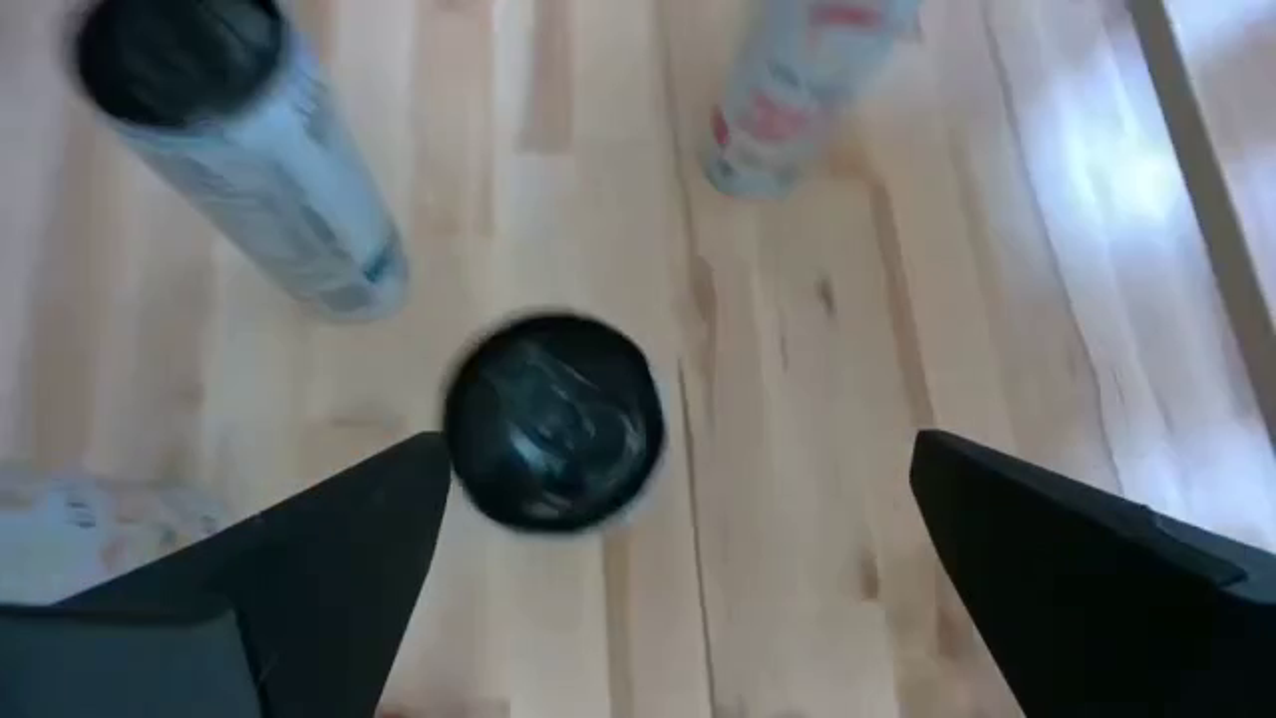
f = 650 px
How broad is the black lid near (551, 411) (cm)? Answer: I'd say 5.2 cm.
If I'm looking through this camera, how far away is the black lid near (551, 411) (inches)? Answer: Around 6.2 in.
